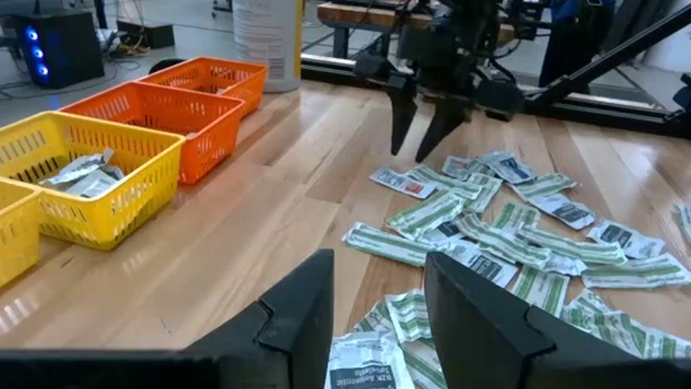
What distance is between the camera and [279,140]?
0.519m

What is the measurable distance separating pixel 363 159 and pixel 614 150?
36.5 cm

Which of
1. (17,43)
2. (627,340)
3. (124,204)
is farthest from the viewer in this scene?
(17,43)

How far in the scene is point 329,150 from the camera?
1.654ft

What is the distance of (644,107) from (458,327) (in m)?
0.790

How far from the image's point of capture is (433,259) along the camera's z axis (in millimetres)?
100

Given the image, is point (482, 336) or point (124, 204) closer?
point (482, 336)

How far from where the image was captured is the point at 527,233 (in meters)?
0.369

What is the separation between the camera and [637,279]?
0.330 m

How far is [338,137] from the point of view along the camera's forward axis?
21.15 inches

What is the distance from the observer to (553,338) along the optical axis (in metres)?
0.061

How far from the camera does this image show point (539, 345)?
6.0cm

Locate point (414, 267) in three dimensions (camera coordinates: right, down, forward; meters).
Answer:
(0.055, 0.058, 0.325)

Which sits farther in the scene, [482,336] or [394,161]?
[394,161]

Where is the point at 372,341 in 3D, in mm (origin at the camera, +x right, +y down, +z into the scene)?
(17, 93, 257)

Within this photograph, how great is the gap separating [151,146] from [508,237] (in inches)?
13.02

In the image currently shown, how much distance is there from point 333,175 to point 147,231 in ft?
0.637

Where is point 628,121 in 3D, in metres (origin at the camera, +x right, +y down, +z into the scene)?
(0.451, -0.117, 0.650)

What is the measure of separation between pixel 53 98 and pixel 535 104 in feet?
10.627

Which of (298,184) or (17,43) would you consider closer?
(298,184)

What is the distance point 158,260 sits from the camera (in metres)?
0.311

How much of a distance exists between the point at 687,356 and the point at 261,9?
24.08 inches

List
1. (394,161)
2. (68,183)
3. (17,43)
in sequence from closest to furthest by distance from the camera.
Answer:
(68,183) < (394,161) < (17,43)
